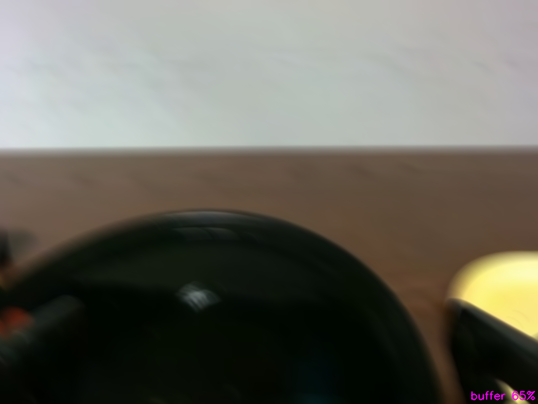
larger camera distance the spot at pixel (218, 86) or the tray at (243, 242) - the spot at pixel (218, 86)
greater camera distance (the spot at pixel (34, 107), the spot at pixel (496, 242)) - the spot at pixel (34, 107)
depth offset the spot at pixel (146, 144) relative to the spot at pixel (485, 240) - 22 cm
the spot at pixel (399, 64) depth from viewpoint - 54 cm
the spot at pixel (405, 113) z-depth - 58 cm
